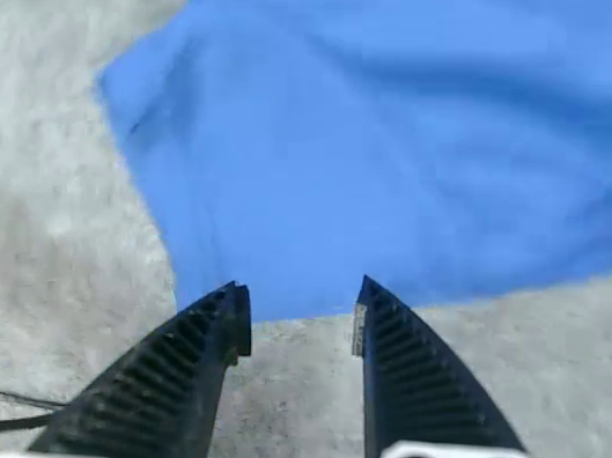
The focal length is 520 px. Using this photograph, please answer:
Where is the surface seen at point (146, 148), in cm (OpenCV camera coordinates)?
(-5.6, -2.8, 18.2)

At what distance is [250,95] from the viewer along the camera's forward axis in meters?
0.173

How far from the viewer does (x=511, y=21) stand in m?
0.159

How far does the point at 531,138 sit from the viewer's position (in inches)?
6.89

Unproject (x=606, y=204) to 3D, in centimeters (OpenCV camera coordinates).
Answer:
(10.0, -0.8, 18.0)

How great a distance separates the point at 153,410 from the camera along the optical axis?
0.090m

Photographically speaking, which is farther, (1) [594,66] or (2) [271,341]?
(2) [271,341]

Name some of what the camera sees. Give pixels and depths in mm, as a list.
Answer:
- blue shirt [403,109]: 174 mm

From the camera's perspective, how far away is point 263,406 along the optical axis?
0.233 metres

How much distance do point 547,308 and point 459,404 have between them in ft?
0.407

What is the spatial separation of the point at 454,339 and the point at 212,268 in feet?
0.321

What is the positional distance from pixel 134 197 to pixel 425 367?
129 mm

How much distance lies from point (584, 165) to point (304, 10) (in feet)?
0.338

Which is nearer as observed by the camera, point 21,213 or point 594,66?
point 594,66

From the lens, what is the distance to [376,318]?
118mm

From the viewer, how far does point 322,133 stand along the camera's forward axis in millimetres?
177

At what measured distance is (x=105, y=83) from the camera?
17.3 centimetres

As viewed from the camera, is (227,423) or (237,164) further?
(227,423)
